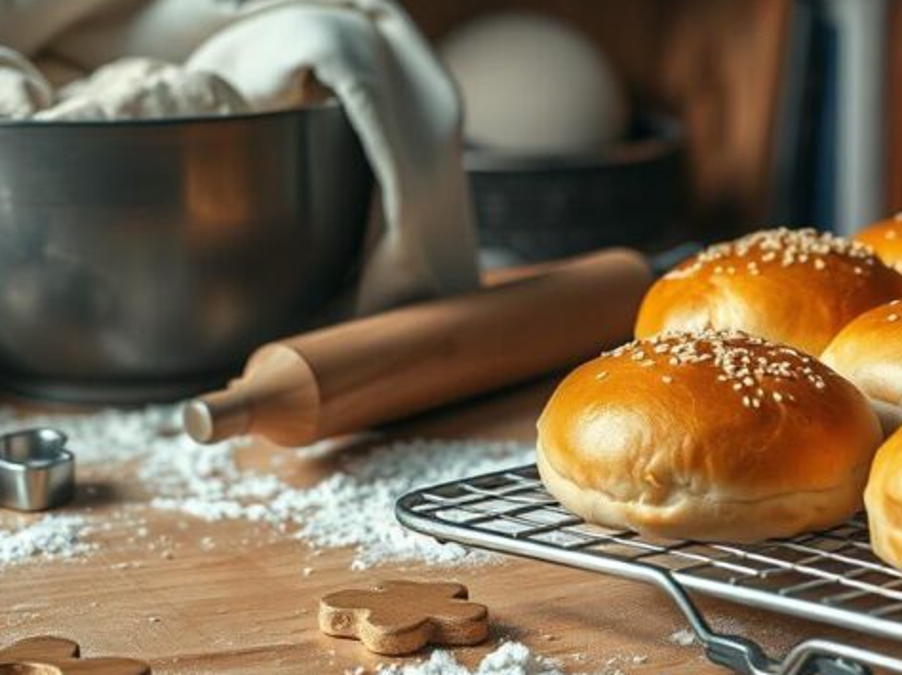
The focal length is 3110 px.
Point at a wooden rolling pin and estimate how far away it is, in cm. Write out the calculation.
Pixel: (429, 352)
Opposite edges: (187, 426), (651, 278)
Size in pixels = √((651 - 187)² + (426 - 278)²) = 487 px
Physical size ≈ 20.1 cm
Distance = focal length × physical size / size in pixels = 3110 × 20.1 / 487 = 128.4 cm
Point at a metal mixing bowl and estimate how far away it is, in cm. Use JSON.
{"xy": [120, 242], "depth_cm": 127.2}
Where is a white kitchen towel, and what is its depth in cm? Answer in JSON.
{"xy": [82, 23], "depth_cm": 140.2}
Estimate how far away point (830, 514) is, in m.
1.03
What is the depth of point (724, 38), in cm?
219.8
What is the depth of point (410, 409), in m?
1.27
